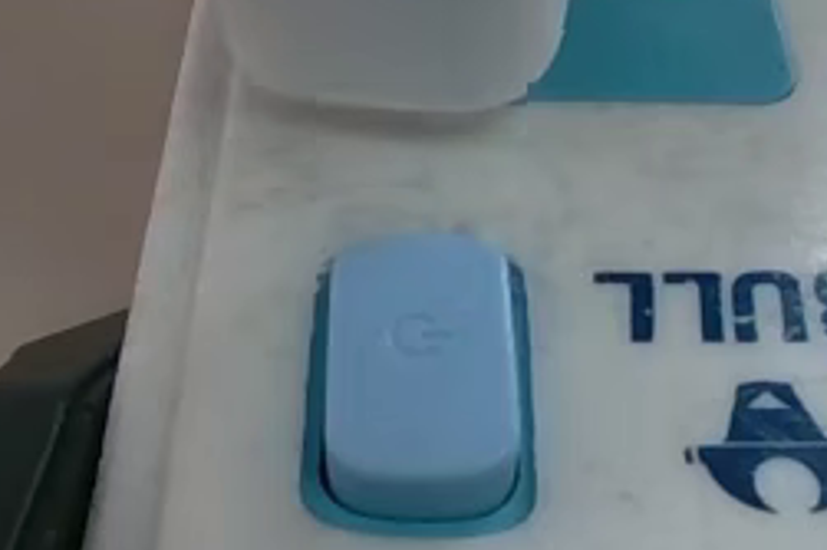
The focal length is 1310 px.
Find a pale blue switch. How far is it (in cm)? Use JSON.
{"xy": [426, 386], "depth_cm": 7.7}
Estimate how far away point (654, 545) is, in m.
0.071
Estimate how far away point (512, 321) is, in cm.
8.0
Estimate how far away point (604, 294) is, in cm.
8.1
